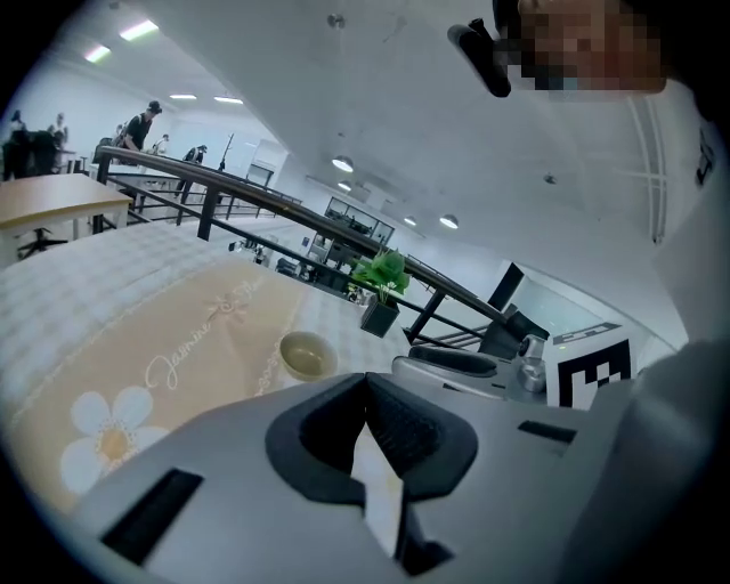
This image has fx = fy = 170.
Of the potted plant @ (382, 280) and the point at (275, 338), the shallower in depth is the point at (275, 338).
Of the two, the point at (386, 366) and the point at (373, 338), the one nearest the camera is the point at (386, 366).
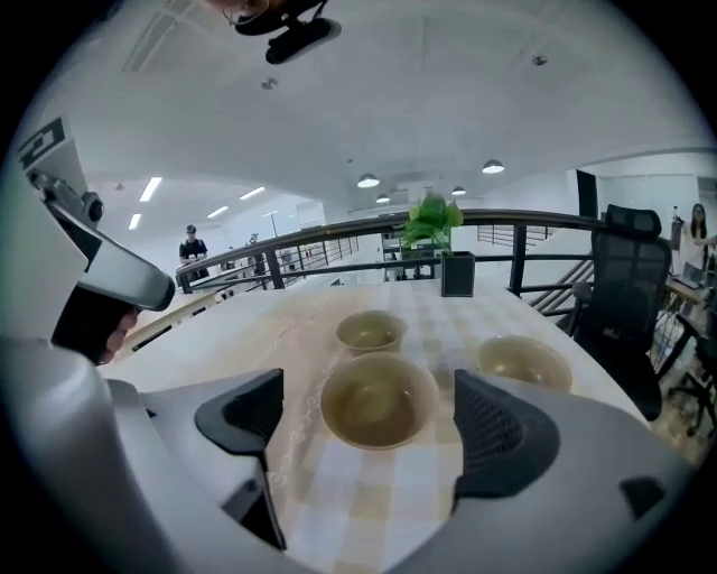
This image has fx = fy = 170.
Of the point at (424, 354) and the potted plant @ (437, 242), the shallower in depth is the point at (424, 354).
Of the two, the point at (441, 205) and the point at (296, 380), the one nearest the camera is the point at (296, 380).
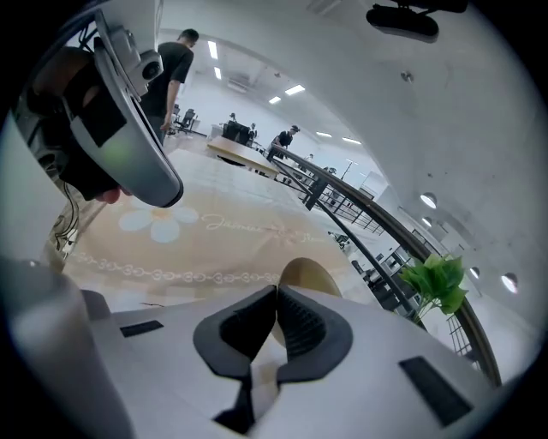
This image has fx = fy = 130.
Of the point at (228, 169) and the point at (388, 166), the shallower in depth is the point at (228, 169).
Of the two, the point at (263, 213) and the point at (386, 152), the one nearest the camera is the point at (263, 213).
